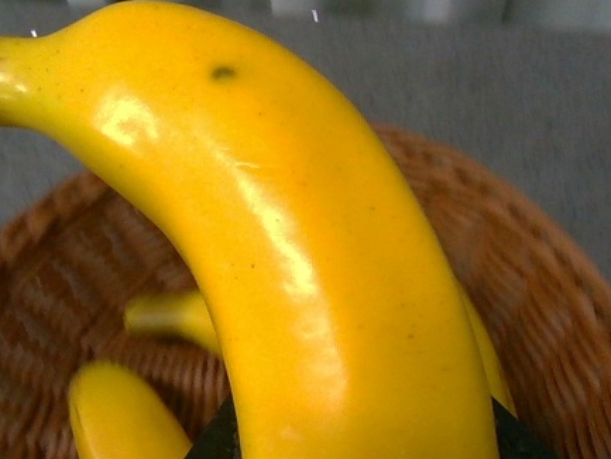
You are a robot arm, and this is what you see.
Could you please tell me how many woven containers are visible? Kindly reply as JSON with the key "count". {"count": 1}
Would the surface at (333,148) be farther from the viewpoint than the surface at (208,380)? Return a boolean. False
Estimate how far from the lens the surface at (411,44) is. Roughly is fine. 0.40m.
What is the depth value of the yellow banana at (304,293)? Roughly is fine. 0.07m.
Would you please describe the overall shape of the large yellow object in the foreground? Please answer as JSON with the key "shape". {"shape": "long and curved"}
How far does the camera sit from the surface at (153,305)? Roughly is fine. 0.22m.
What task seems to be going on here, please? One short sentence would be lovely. A banana appears to be being moved into or out of a basket.
